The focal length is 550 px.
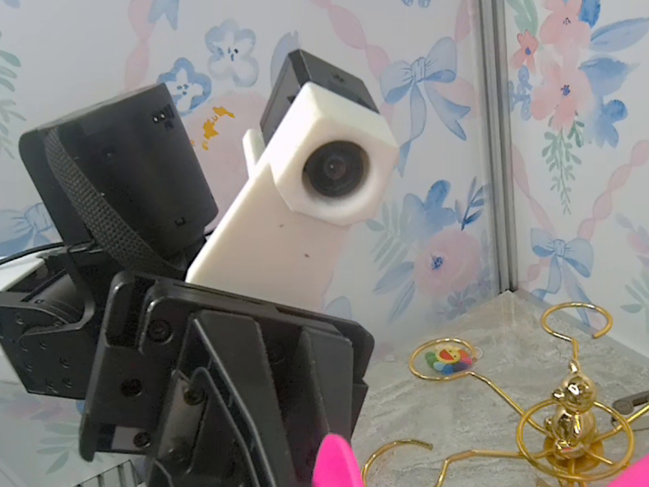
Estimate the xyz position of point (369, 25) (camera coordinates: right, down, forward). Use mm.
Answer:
(68, -274, 812)

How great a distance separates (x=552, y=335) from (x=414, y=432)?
282 mm

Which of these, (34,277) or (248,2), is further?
(248,2)

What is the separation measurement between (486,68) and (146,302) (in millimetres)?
830

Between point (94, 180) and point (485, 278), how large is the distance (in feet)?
2.912

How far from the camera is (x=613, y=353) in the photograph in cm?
78.4

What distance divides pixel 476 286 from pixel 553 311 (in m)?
0.184

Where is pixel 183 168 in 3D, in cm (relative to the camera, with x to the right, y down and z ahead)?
(-6.0, -2.8, 25.8)

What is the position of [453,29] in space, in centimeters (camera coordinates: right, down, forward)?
(20.0, -29.4, 87.0)

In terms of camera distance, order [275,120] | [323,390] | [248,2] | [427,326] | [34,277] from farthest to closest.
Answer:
[427,326] > [248,2] > [34,277] > [275,120] > [323,390]

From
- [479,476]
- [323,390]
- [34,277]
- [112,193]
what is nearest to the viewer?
[323,390]

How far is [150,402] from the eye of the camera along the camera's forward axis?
0.638 feet

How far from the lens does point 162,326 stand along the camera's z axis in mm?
186

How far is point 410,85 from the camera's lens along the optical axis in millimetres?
861

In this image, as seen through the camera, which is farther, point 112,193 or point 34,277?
point 34,277

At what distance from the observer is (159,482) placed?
7.04 inches

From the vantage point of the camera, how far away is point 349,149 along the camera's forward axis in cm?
17.6

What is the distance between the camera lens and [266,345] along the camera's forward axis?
185 millimetres

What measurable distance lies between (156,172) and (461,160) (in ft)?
2.486

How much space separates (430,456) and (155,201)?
569mm

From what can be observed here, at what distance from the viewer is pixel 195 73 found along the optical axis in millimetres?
729

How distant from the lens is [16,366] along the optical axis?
0.300 m

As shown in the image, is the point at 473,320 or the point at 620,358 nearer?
the point at 620,358
